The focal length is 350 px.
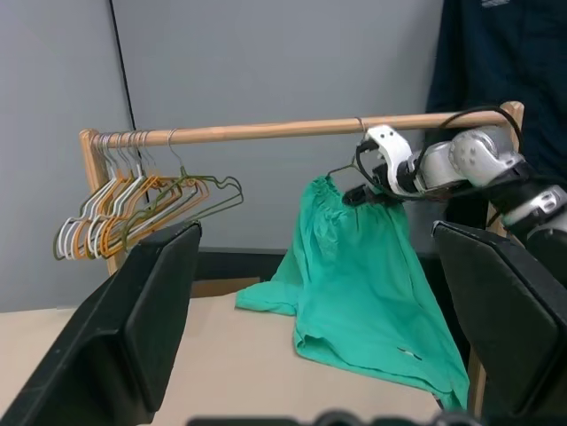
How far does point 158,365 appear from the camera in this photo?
0.236 ft

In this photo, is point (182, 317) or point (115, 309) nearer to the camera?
point (115, 309)

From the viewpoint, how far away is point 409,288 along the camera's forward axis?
51.9cm

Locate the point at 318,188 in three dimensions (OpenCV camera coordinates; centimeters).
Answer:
(6.9, -4.9, 68.6)

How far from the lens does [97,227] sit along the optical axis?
1.866 ft

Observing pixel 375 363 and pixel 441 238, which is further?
pixel 375 363

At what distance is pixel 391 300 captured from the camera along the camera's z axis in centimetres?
55.9

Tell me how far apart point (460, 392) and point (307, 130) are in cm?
43.5

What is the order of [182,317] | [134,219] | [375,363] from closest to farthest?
1. [182,317]
2. [375,363]
3. [134,219]

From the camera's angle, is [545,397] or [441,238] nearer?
[545,397]

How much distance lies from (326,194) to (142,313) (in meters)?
0.624

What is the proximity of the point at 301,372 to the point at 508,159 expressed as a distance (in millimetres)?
366

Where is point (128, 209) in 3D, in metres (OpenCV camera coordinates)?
(-0.270, -0.006, 0.609)

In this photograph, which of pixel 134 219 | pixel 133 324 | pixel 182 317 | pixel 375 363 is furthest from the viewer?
pixel 134 219

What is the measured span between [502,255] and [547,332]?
0.019m

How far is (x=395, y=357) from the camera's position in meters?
0.483

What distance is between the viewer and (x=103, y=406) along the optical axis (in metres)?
0.061

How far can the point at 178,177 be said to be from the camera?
69.1 cm

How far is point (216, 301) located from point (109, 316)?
62.9 centimetres

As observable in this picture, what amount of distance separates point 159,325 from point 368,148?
0.475 m

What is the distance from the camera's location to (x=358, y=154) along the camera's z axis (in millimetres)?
524

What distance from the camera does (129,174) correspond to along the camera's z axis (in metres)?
0.651

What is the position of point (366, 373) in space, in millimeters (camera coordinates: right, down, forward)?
(111, 214, 464)
